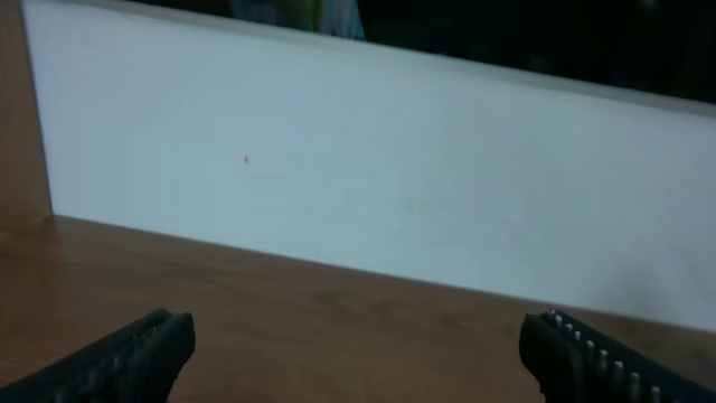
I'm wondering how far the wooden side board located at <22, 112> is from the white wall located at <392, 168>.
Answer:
23.2 inches
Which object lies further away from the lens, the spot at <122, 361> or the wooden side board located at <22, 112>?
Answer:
the wooden side board located at <22, 112>
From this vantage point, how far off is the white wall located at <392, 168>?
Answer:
23.5 inches
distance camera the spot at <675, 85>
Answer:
22.1 inches
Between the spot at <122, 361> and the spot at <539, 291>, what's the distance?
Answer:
27.7 inches
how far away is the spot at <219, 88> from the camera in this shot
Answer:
22.5 inches
